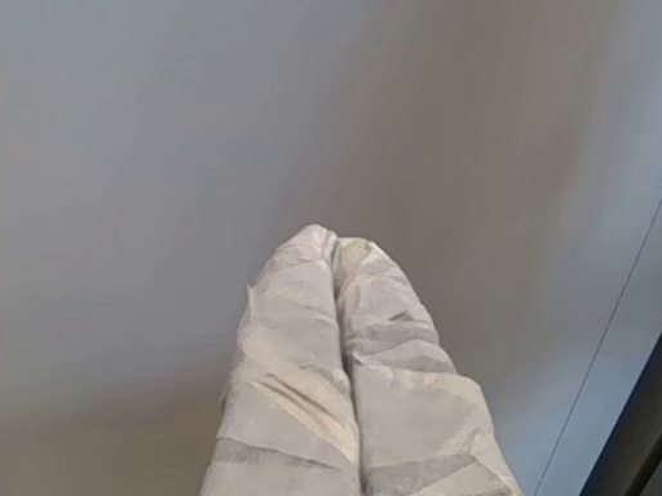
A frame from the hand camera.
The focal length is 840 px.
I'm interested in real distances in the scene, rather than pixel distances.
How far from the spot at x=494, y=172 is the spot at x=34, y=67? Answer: 279 millimetres
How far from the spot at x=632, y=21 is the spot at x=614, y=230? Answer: 180 millimetres
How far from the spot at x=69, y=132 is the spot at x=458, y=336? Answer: 346 millimetres
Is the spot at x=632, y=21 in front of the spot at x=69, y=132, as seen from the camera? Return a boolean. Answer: false
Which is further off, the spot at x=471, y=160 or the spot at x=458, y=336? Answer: the spot at x=458, y=336
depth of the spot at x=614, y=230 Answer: 617 millimetres
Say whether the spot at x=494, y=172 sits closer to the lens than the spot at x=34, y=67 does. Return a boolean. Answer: false
